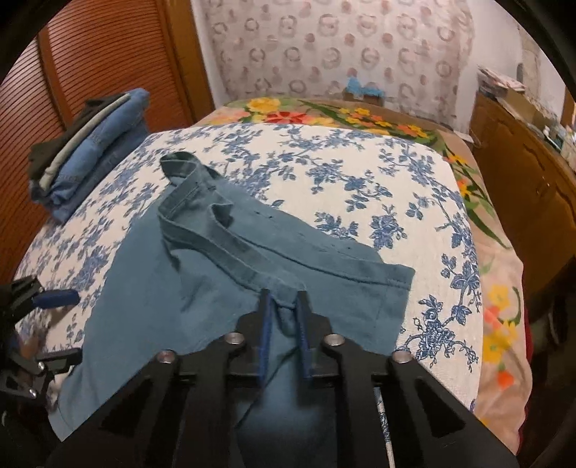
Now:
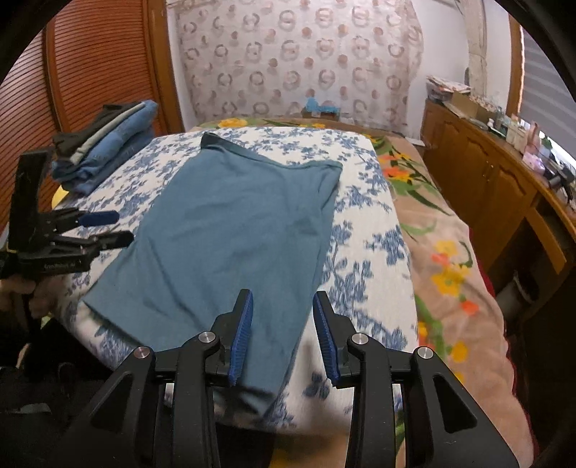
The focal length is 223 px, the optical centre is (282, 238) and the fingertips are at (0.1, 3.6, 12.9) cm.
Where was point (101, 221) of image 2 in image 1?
[57, 302]
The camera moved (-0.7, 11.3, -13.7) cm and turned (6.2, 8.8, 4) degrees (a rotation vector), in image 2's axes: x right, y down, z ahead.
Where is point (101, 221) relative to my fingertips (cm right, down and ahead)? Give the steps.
Same point in image 1: (57, 302)
Lens distortion: too large to triangulate
Depth by eye ≈ 21.2 cm
Right of the camera ≈ -23.0 cm
Down from the camera ≈ -2.2 cm
From the fingertips = (right, down, depth) - fingertips = (-23.0, -2.2, 21.2) - (0.1, 3.6, 12.9) = (-23.1, -5.8, 8.3) cm
Would closing now pinch that exact spot? no
